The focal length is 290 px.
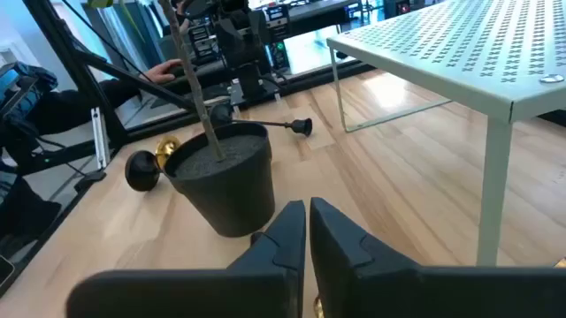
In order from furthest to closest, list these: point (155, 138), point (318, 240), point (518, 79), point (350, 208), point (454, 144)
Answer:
point (155, 138) > point (454, 144) > point (350, 208) > point (518, 79) > point (318, 240)

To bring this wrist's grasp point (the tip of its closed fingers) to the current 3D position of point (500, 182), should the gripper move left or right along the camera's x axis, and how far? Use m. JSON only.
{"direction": "right", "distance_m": 0.116}

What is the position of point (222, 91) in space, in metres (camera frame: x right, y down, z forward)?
(-0.180, -0.214, 0.889)

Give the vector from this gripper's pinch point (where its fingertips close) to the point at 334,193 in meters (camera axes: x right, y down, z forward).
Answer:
(0.056, 0.023, 0.246)

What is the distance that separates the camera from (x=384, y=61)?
26.1 cm

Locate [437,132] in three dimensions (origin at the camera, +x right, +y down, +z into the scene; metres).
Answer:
(0.227, -0.040, 0.413)

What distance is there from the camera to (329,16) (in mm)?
969

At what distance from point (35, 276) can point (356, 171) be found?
0.434 m

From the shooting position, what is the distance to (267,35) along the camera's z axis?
51.6cm

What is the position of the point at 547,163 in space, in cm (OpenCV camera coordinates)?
(28.8, 0.3, 30.7)

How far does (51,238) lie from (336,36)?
0.519 metres

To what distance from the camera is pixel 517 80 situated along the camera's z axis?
15.9 centimetres

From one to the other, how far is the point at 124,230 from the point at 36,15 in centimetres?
49.4

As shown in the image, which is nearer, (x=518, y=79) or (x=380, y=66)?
(x=518, y=79)

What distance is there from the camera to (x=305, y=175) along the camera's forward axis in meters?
0.405

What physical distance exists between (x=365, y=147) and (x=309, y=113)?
0.198 m

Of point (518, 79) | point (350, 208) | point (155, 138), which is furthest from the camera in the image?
point (155, 138)

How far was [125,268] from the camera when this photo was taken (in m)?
0.333

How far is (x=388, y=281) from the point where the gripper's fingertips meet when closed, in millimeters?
61

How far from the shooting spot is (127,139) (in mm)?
732

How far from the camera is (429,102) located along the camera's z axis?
1.649ft

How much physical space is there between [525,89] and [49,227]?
1.997 feet

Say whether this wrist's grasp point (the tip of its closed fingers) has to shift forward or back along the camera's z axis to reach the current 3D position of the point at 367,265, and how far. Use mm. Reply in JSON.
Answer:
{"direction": "back", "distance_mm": 49}

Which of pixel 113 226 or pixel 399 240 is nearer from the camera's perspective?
pixel 399 240

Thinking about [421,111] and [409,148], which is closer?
[409,148]

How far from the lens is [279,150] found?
0.488 m

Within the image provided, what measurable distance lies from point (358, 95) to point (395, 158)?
264 millimetres
